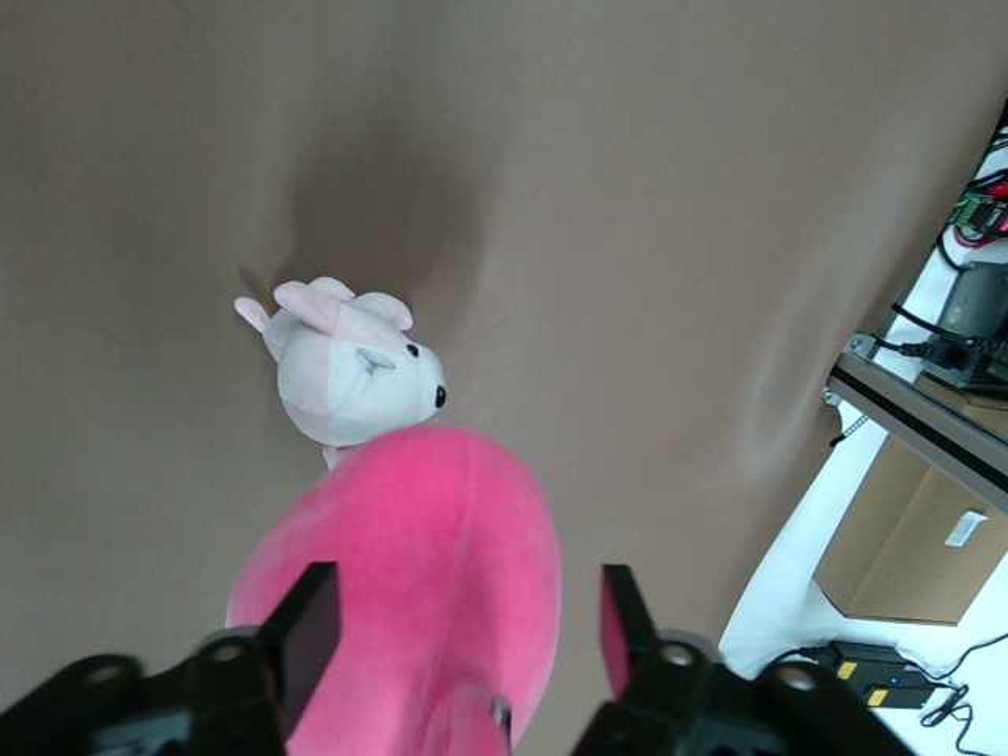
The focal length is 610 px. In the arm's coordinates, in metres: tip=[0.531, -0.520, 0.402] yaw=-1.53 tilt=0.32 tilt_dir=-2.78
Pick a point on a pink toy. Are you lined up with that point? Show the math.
Pink toy: pixel (435, 523)
Going straight down, the gripper lands at: (470, 612)
Offset right in the image ≈ -0.008 m
Offset up in the image ≈ 0.014 m
Image right, in the arm's axes = (cos(yaw), sin(yaw)) = (cos(-1.53), sin(-1.53)) = (0.041, -0.999)
Image up, in the arm's axes = (-sin(yaw), cos(yaw)) = (0.999, 0.041)
Move = offset right × image right + offset up × image up = -0.008 × (0.041, -0.999) + 0.014 × (0.999, 0.041) = (0.014, 0.009) m
Target = tip + move = (0.531, -0.520) + (0.014, 0.009) = (0.545, -0.511) m
Distance to move = √(0.014² + 0.009²) = 0.017 m
Lined up (within 0.02 m)? 0.017 < 0.02, so yes
